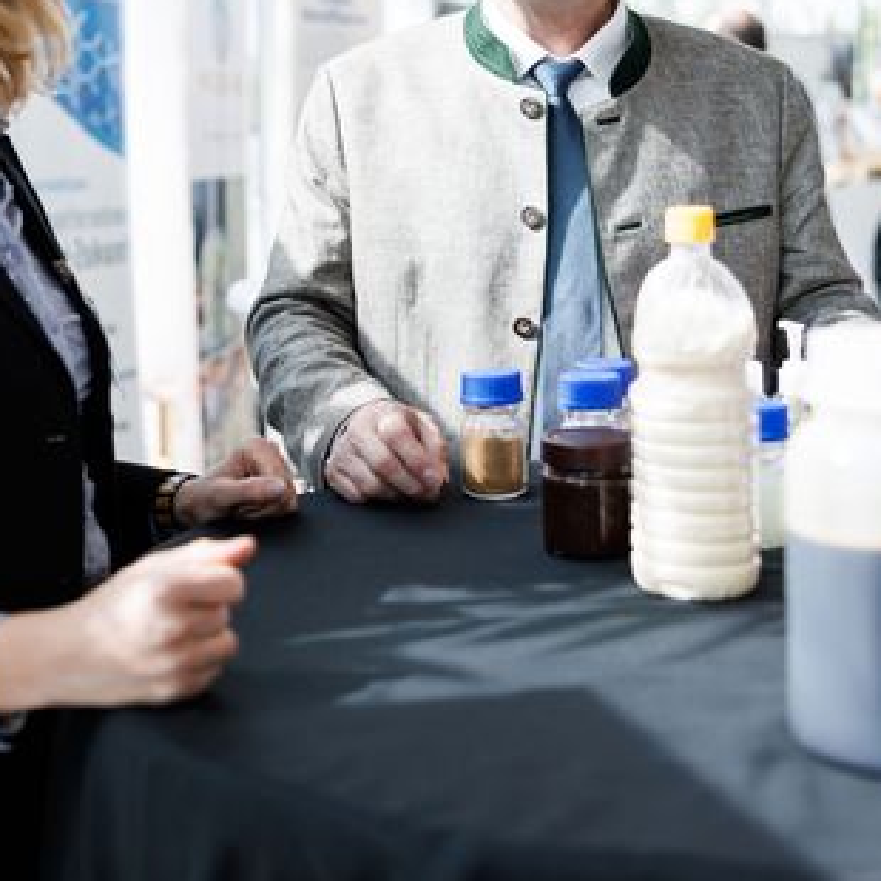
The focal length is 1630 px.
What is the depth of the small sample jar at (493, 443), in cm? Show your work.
Edge pixels: (491, 369), (494, 501)
True size ≈ 13.1 cm
Size in the image = √((494 − 491)² + (501 − 369)²) = 132 px
Depth = focal length × true size / size in the image = 1630 × 13.1 / 132 = 161.8 cm
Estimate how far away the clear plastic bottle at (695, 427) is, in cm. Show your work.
Edge pixels: (695, 204), (695, 601)
True size ≈ 29.5 cm
Size in the image = 601 − 204 = 397 px
Depth = focal length × true size / size in the image = 1630 × 29.5 / 397 = 121.1 cm
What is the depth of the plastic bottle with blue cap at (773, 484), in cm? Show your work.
Edge pixels: (773, 397), (771, 552)
True size ≈ 12.7 cm
Size in the image = √((773 − 771)² + (552 − 397)²) = 155 px
Depth = focal length × true size / size in the image = 1630 × 12.7 / 155 = 133.6 cm
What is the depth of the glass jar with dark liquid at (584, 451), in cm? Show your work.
Edge pixels: (584, 366), (584, 560)
True size ≈ 16.2 cm
Size in the image = 560 − 366 = 194 px
Depth = focal length × true size / size in the image = 1630 × 16.2 / 194 = 136.1 cm
